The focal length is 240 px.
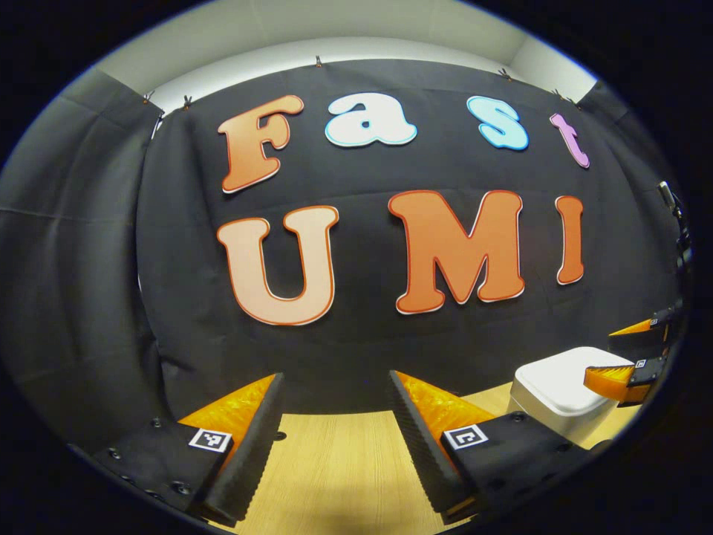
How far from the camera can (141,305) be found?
1.110 ft

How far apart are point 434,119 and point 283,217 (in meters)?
0.496

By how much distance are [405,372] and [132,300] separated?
2.255ft

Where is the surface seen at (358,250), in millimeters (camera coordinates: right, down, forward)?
(5, -41, 514)

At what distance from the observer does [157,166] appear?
0.403m

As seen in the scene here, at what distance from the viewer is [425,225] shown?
510 millimetres

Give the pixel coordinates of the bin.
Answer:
(560, 390)

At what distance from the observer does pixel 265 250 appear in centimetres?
50.8

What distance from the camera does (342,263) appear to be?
517 millimetres

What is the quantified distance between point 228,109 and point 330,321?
80.1cm

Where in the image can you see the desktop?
(341, 468)

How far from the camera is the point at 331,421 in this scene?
56.2 cm

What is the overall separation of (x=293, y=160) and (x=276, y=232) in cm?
21.2

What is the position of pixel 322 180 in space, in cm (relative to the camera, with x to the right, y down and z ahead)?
(-7.3, -22.6, 50.0)

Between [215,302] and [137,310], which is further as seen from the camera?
[215,302]

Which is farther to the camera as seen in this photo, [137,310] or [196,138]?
[196,138]

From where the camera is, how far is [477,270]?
0.529 meters

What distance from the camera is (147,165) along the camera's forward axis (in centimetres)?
37.4
